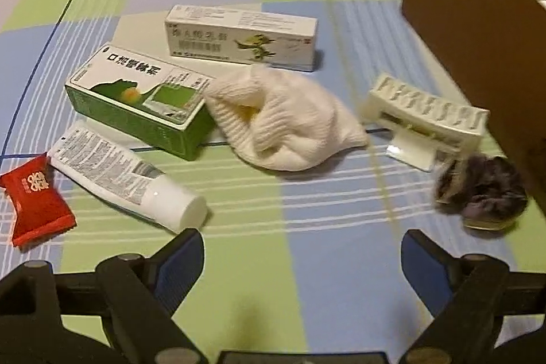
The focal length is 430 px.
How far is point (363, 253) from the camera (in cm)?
25.5
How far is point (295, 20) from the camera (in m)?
0.338
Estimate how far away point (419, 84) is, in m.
0.358
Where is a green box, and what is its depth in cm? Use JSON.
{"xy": [140, 100], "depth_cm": 28.3}
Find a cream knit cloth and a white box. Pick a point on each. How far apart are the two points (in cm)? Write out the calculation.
Cream knit cloth: at (284, 124), depth: about 26.5 cm
White box: at (242, 37), depth: about 33.5 cm
Gap in the image plane: about 8.1 cm
Depth gap = 33.5 - 26.5 = 7.0 cm
Distance = sqrt(gap in the image plane^2 + depth gap^2) = sqrt(8.1^2 + 7.0^2) = 10.7 cm
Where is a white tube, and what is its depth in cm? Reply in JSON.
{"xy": [126, 177], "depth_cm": 25.9}
